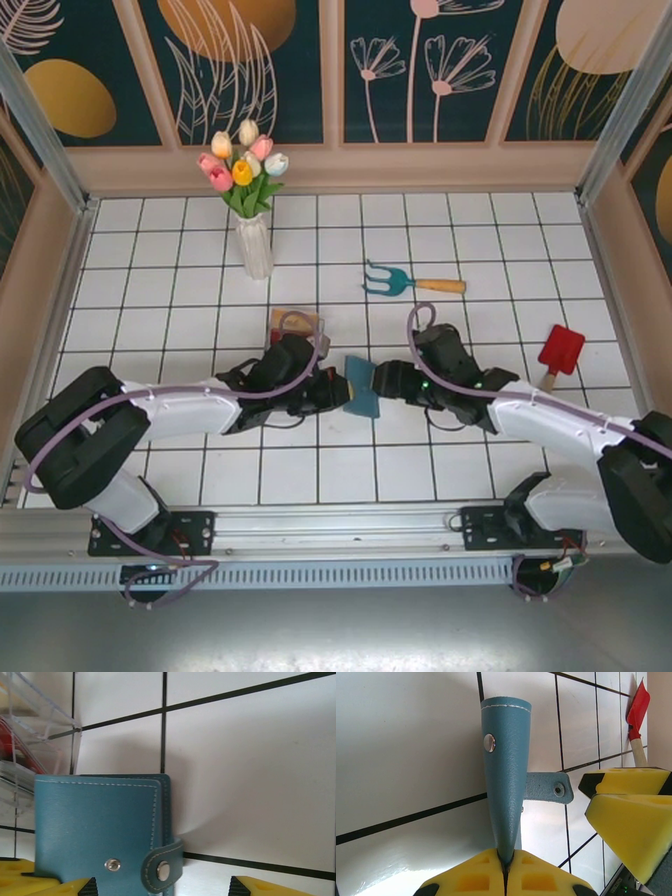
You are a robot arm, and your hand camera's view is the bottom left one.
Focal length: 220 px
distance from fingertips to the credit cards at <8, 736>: 0.165m
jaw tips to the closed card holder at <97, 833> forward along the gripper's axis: 0.038m
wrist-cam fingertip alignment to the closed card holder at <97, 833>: 0.037m to the left, 0.003m up
